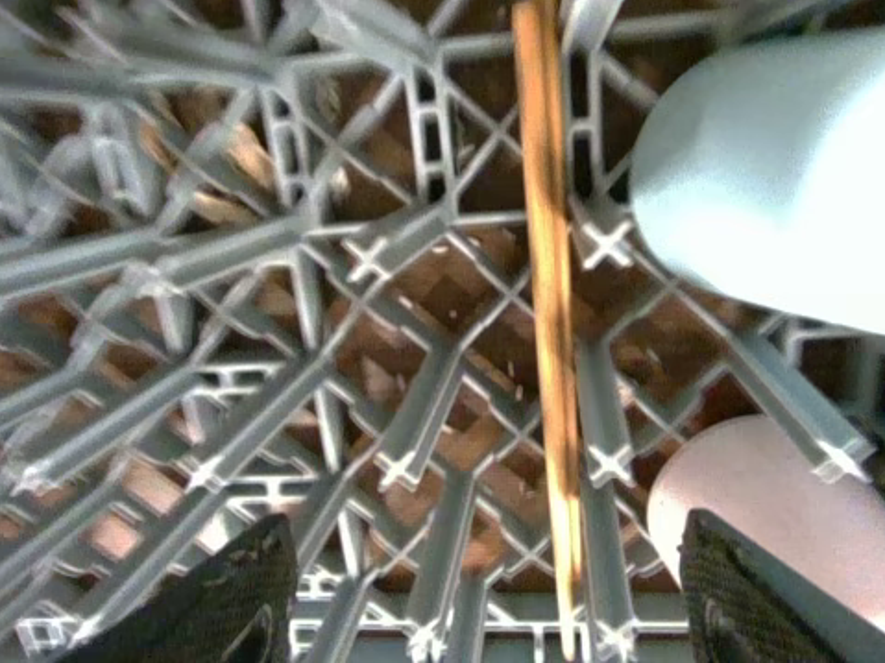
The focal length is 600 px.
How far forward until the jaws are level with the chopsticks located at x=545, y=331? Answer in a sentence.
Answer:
Along the gripper's pointing direction, the chopsticks located at x=545, y=331 lies ahead of the fingertips by 11.8 centimetres.
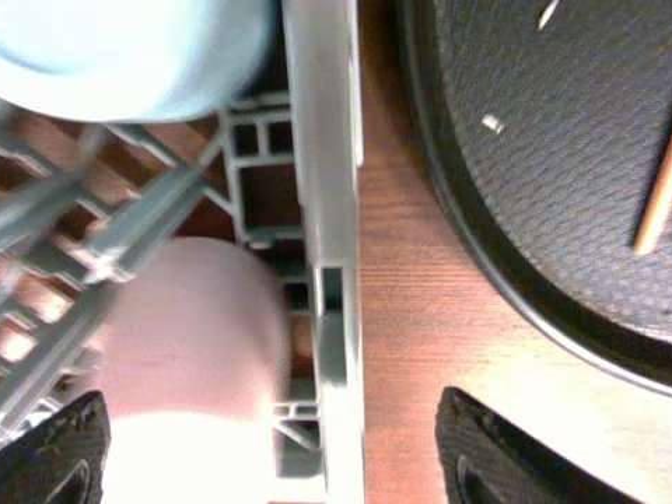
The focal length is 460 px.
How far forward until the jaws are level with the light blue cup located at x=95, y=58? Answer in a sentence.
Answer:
Along the gripper's pointing direction, the light blue cup located at x=95, y=58 lies ahead of the fingertips by 1.5 centimetres.
